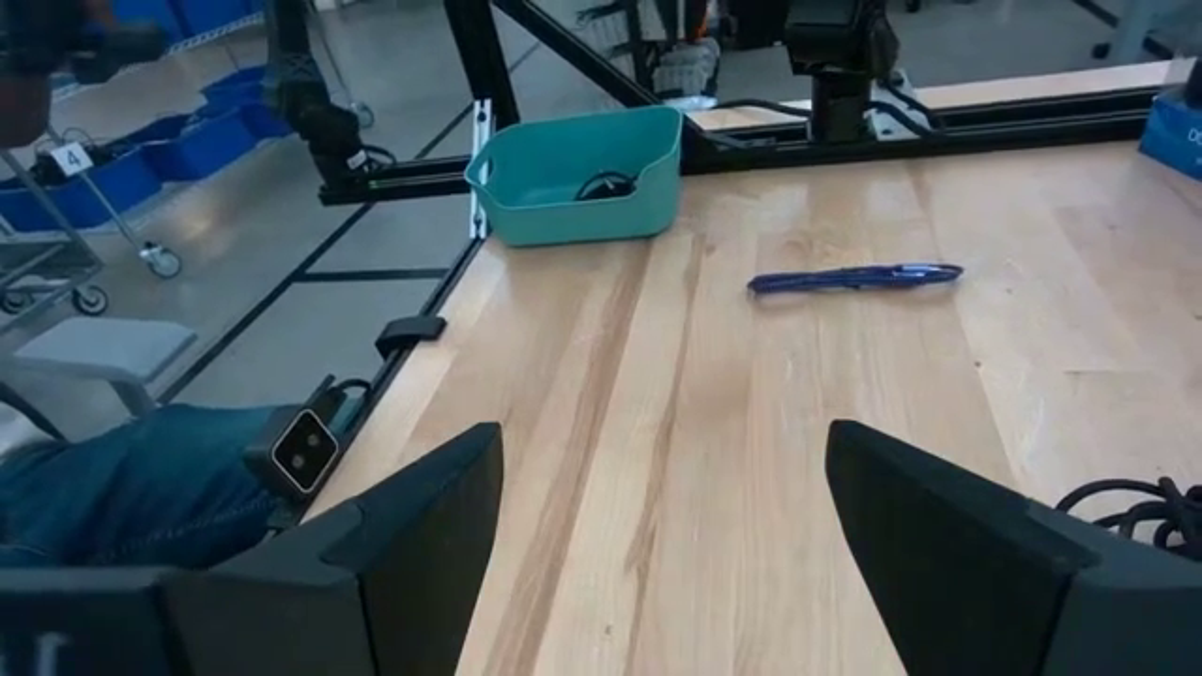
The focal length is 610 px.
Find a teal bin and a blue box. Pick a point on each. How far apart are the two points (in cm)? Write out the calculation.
Teal bin: at (549, 156), depth: about 64.3 cm
Blue box: at (1171, 143), depth: about 48.2 cm
Difference across the image: about 51.1 cm
Depth difference = 64.3 - 48.2 = 16.1 cm
Total distance = sqrt(difference across the image^2 + depth difference^2) = sqrt(51.1^2 + 16.1^2) = 53.6 cm
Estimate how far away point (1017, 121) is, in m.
0.566
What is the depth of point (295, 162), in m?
3.404
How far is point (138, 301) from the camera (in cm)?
243.0
